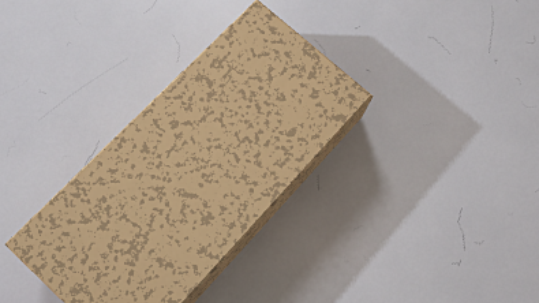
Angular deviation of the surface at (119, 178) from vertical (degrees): 90
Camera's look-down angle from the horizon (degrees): 75
